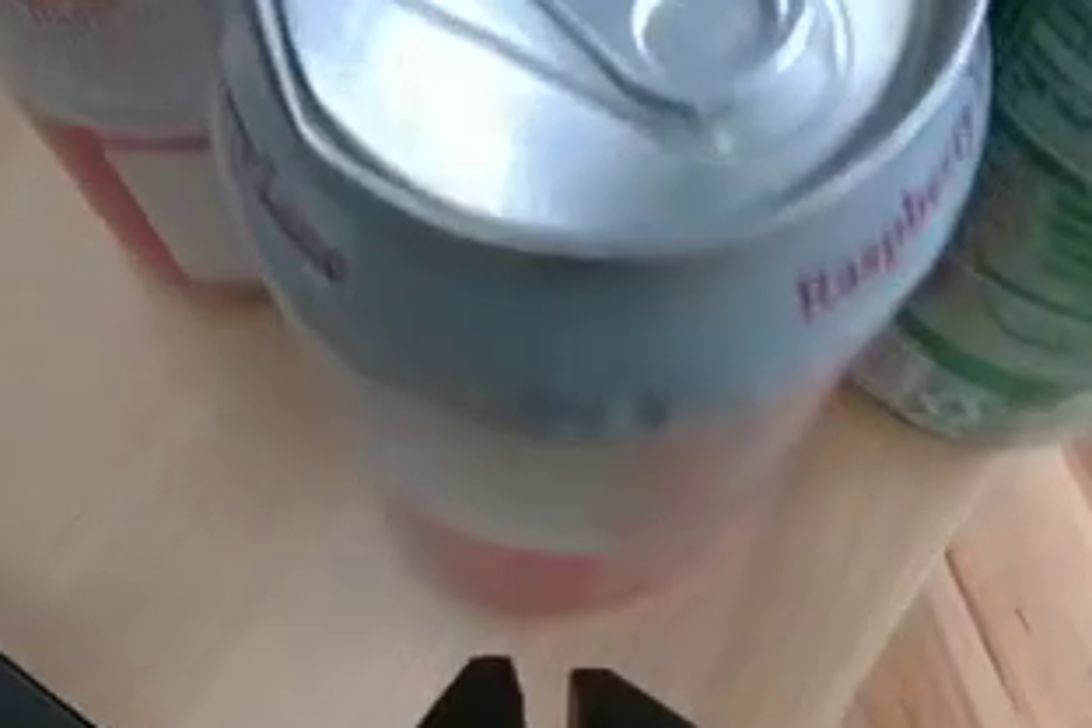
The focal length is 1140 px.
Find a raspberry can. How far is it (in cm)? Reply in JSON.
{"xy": [600, 215], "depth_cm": 7.8}
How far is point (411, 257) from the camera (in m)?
0.082
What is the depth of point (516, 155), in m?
0.078
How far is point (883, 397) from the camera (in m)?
0.180
